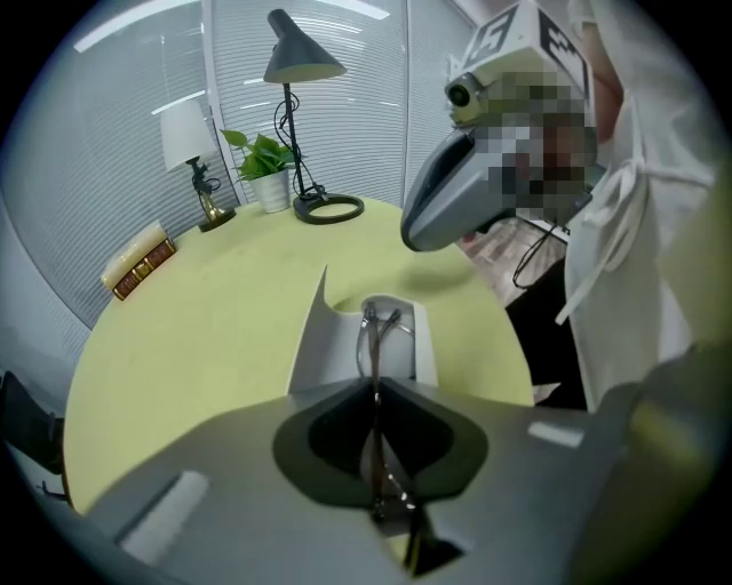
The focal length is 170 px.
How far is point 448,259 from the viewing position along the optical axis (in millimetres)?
223

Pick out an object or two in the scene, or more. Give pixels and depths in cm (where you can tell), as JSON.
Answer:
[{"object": "glasses", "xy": [378, 330]}, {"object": "case", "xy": [334, 344], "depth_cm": 13.5}]

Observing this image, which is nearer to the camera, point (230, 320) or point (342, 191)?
point (230, 320)

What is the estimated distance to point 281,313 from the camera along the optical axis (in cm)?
17.1

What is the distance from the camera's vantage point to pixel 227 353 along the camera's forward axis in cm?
13.8

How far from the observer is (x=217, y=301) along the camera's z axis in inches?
7.35

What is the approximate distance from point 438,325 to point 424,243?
82mm

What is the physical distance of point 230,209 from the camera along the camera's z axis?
427mm

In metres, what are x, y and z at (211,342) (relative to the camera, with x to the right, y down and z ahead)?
(-0.173, 0.055, 0.146)

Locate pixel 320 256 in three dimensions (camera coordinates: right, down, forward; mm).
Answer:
(-68, -50, 237)

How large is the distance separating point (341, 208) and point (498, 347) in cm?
38.4

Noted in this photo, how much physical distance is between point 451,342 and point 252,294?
0.750 ft

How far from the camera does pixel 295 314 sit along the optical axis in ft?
0.55

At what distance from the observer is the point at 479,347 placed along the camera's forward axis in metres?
0.14

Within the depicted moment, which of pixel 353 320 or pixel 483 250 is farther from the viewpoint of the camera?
pixel 483 250

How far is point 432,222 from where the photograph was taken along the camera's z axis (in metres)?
0.10

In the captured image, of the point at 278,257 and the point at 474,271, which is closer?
the point at 474,271

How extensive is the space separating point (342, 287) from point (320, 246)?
0.10 metres
